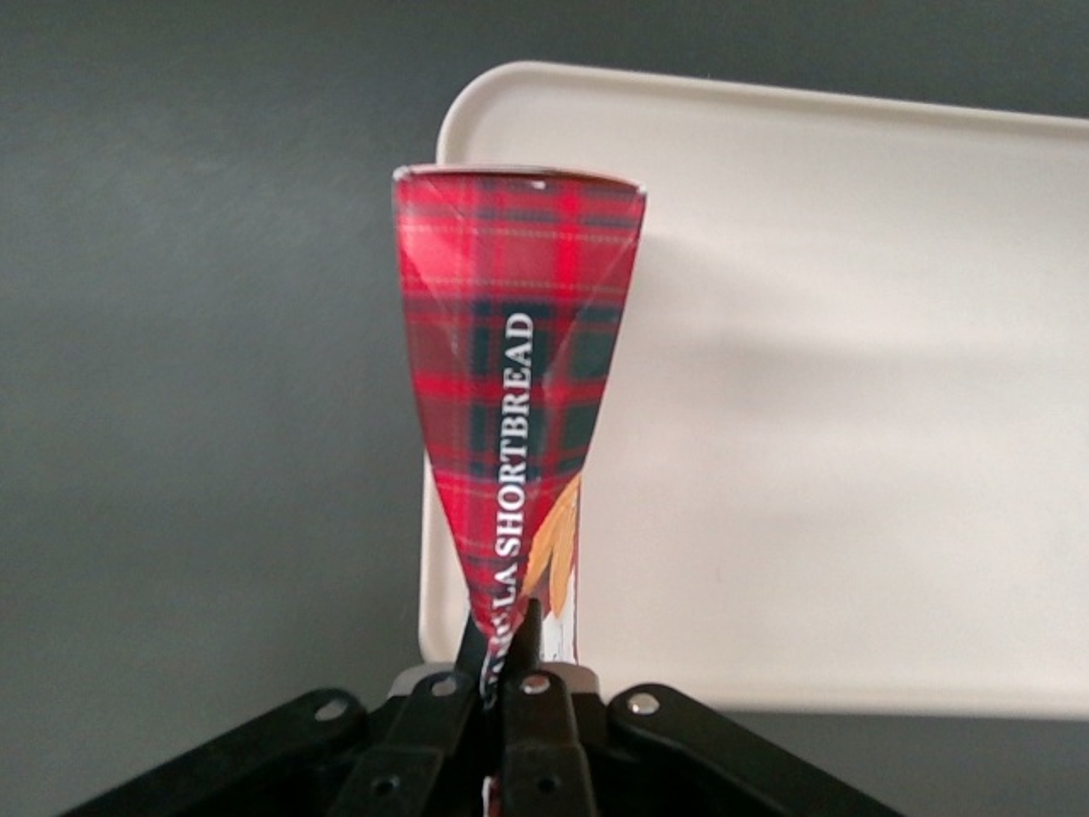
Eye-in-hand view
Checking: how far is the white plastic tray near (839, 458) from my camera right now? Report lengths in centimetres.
Around 29.4 centimeters
